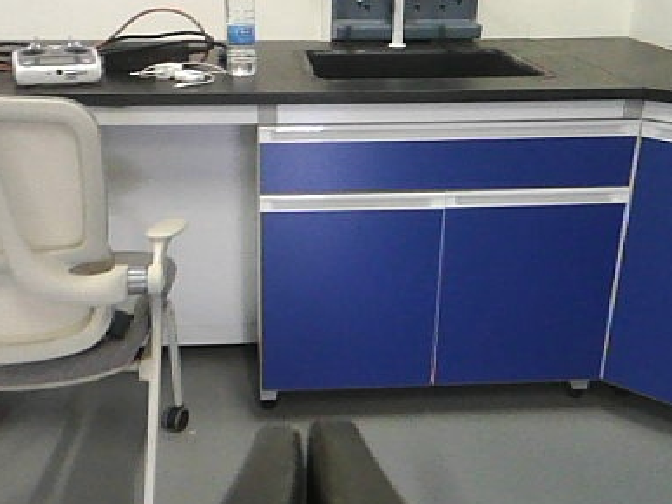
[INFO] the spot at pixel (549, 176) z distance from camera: 1.798 meters.
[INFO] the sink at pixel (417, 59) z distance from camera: 2.064 meters.
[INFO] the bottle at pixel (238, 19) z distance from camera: 1.858 meters.
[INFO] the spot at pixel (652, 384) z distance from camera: 1.937 meters.
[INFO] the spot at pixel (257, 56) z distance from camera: 2.019 meters.
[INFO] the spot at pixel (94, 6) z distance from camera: 2.291 meters.
